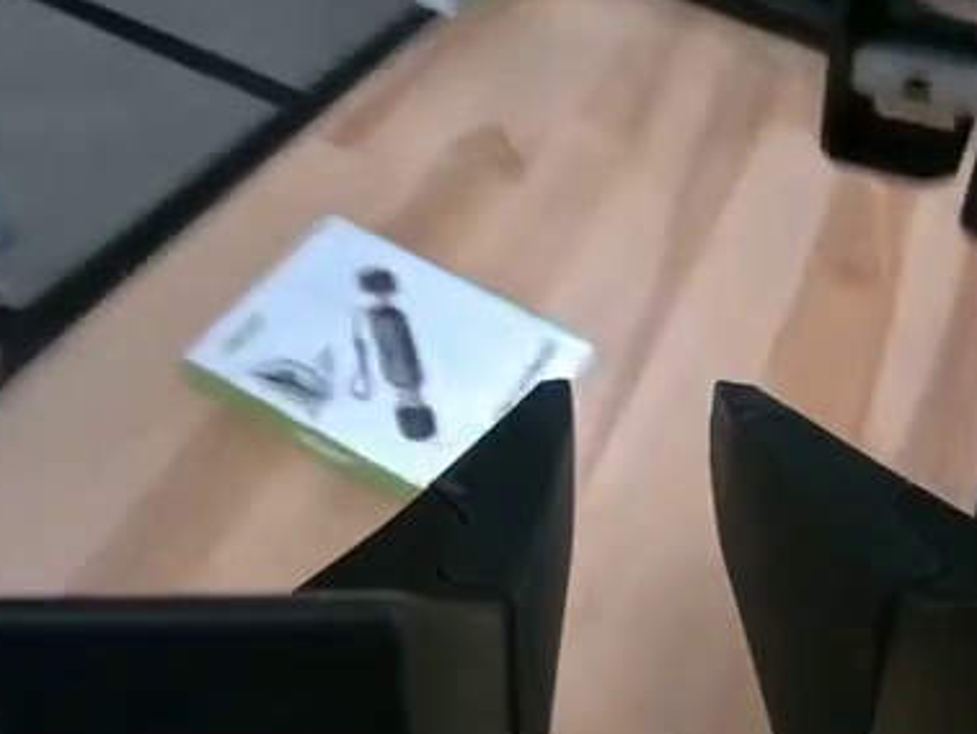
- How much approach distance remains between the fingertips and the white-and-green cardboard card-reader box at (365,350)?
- 6.6 inches
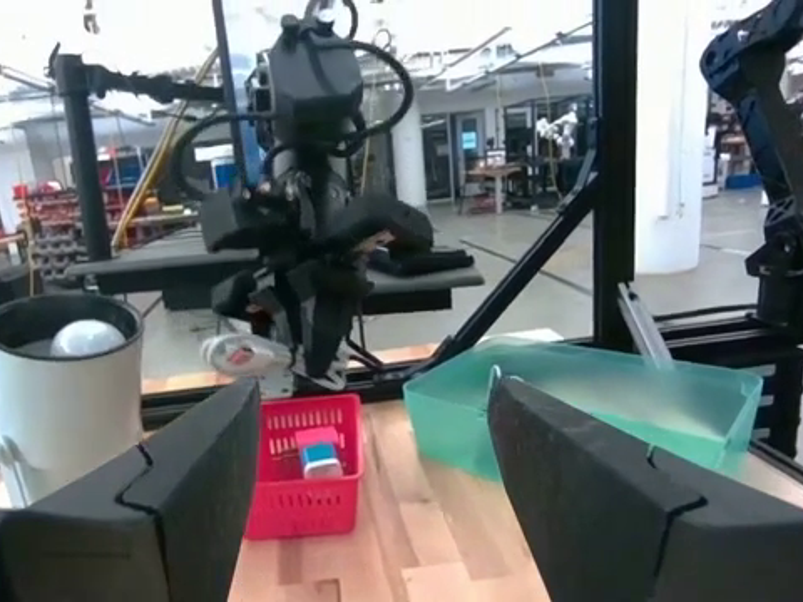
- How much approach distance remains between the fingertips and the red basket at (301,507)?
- 9.2 inches
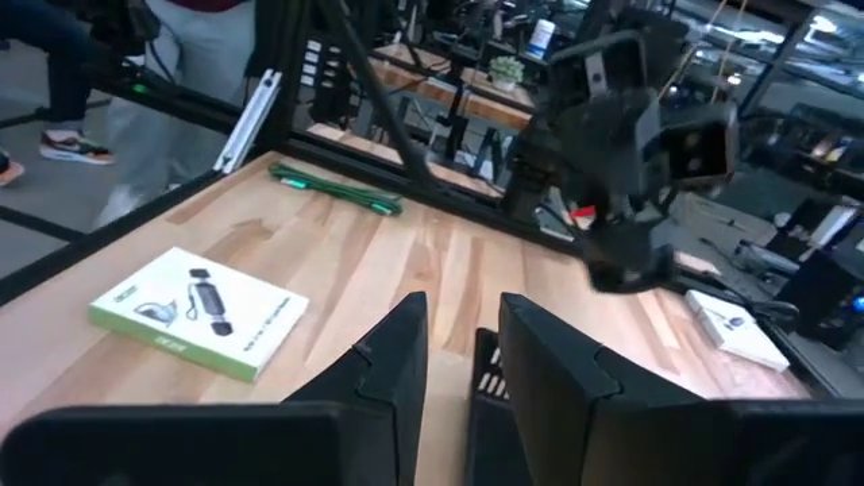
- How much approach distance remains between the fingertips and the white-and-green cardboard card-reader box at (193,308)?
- 6.7 inches
